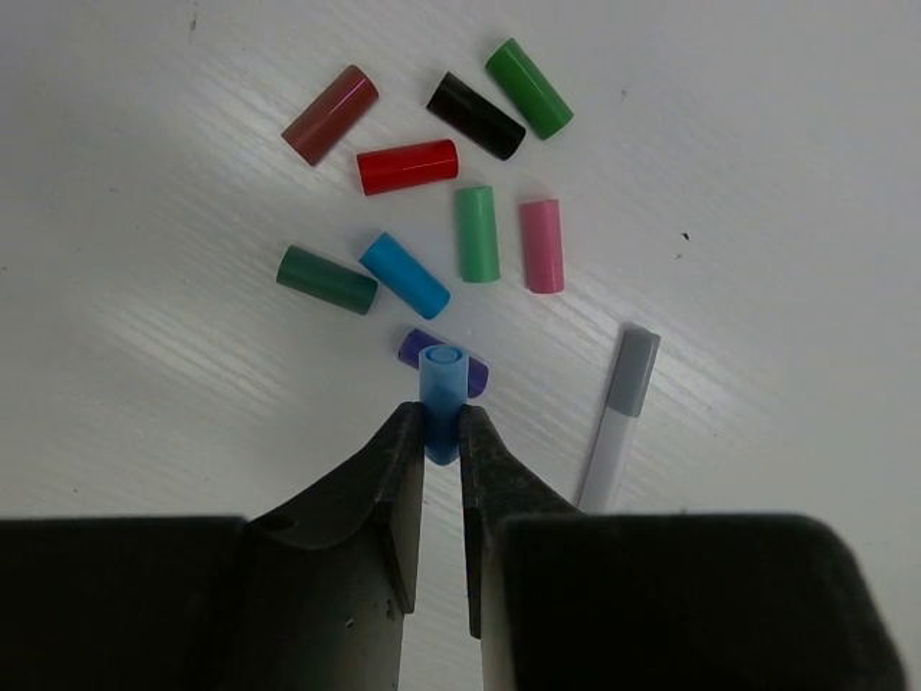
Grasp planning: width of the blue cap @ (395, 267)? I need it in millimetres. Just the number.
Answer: 12
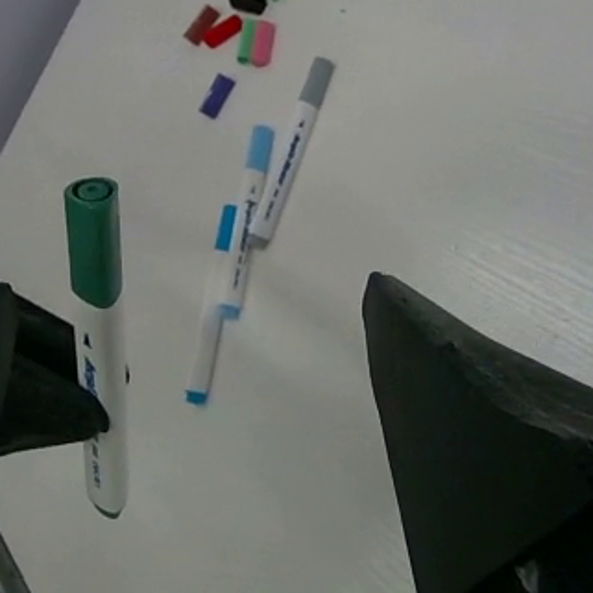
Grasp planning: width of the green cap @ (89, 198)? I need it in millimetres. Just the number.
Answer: 11
